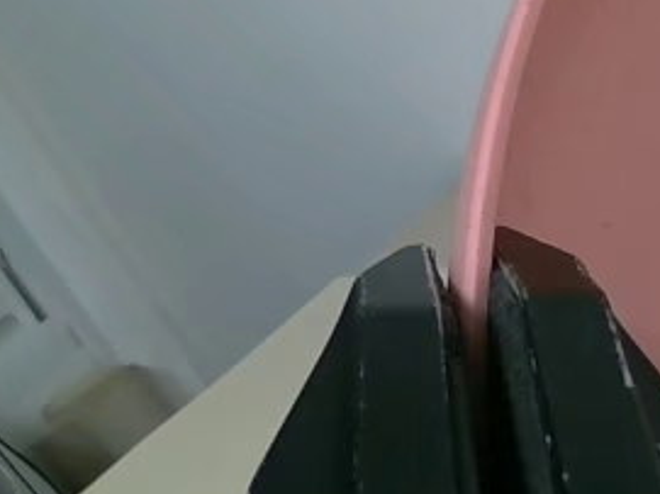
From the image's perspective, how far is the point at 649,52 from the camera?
121 mm

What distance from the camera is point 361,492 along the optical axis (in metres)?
0.063

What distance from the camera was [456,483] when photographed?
63 mm

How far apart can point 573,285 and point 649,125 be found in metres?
0.053

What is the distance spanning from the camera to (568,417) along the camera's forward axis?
67mm

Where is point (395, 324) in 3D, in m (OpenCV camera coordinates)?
(0.005, 0.006, 0.074)

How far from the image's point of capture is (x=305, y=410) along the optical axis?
0.234ft

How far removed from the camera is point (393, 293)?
78mm

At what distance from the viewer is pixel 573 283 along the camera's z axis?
0.257 feet

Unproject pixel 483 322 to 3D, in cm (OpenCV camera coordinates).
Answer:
(1.3, 0.6, 8.3)

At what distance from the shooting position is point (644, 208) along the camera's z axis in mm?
121

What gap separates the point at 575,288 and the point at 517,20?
0.028m

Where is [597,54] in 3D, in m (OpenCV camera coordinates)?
(0.033, -0.023, 0.115)

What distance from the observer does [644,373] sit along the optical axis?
0.071 meters
